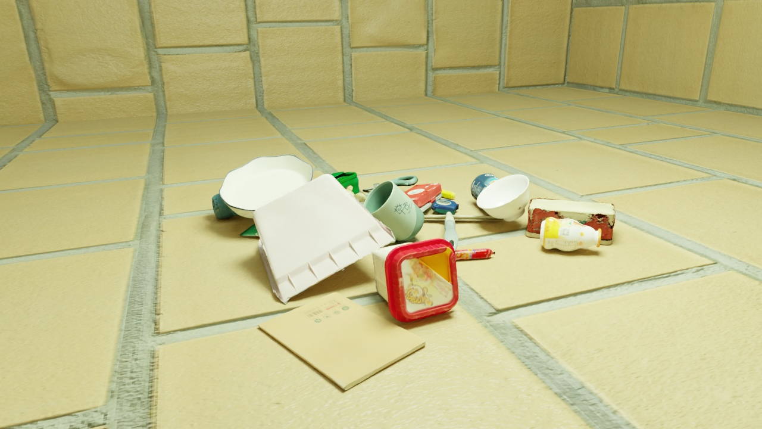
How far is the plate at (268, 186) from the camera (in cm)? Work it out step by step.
Edges: (216, 215), (302, 159)
Actual span ≈ 22.5 cm
Apparent span = √((302 − 216)² + (215 − 159)²) = 103 px
Focal length ≈ 550 px
Distance from the camera = focal length × actual span / apparent span = 550 × 22.5 / 103 = 120.1 cm
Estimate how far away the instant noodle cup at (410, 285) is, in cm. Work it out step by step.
Edges: (374, 279), (457, 279)
Actual span ≈ 13.0 cm
Apparent span = 457 − 374 = 83 px
Distance from the camera = focal length × actual span / apparent span = 550 × 13.0 / 83 = 86.1 cm
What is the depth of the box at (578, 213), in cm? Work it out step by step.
Edges: (527, 217), (614, 225)
Actual span ≈ 17.7 cm
Apparent span = √((614 − 527)² + (225 − 217)²) = 87 px
Distance from the camera = focal length × actual span / apparent span = 550 × 17.7 / 87 = 111.9 cm
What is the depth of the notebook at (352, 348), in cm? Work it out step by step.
Edges: (259, 324), (424, 344)
Actual span ≈ 23.8 cm
Apparent span = √((424 − 259)² + (344 − 324)²) = 166 px
Distance from the camera = focal length × actual span / apparent span = 550 × 23.8 / 166 = 78.9 cm
